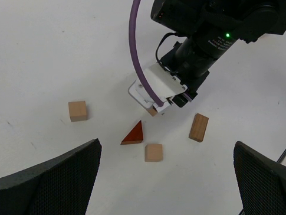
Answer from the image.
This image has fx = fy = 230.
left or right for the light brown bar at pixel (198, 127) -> right
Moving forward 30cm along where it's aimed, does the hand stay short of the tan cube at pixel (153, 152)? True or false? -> false
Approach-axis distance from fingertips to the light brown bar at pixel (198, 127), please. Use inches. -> roughly 9.1in
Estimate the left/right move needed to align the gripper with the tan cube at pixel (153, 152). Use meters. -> 0.037m left
